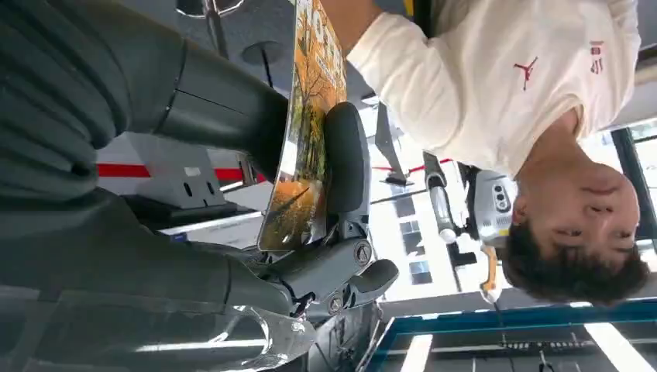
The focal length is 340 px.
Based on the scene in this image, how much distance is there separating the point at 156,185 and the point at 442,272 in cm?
513.8

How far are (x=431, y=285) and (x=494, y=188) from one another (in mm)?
4282

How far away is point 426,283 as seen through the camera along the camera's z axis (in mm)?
5463

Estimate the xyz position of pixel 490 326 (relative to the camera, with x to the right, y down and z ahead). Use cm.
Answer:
(160.8, 137.6, 330.8)

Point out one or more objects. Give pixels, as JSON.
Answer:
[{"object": "orange picture card", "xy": [304, 136]}]

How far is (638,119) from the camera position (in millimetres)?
2094

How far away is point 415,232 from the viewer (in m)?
5.57

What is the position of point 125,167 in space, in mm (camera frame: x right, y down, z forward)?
(-625, -66, 1025)

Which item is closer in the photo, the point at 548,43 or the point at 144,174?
the point at 548,43

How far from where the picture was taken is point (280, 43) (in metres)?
2.09

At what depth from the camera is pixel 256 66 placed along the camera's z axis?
2299mm

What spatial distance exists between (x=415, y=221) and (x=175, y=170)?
4.97 meters

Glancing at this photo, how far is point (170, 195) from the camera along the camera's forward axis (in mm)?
995

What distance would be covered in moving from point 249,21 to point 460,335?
334.0 centimetres

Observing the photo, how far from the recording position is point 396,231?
18.751ft

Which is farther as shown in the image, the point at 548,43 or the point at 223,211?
the point at 223,211

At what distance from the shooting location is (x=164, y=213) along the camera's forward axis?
37.51 inches
